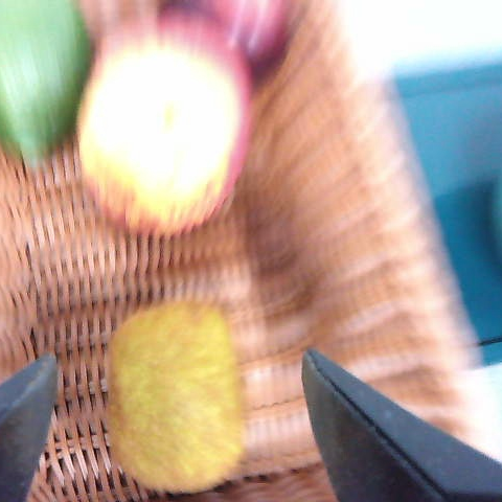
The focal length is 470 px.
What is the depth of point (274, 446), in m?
0.215
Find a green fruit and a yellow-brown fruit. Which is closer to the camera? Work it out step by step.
Green fruit: pixel (29, 74), depth ≈ 20.8 cm
Yellow-brown fruit: pixel (176, 396), depth ≈ 17.3 cm
Compare the depths: 17.3 < 20.8
Answer: yellow-brown fruit
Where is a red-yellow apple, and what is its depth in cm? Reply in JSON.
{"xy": [164, 136], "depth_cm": 18.5}
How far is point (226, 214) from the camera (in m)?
0.249
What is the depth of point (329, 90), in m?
0.212
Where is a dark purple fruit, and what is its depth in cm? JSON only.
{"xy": [257, 26], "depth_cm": 21.2}
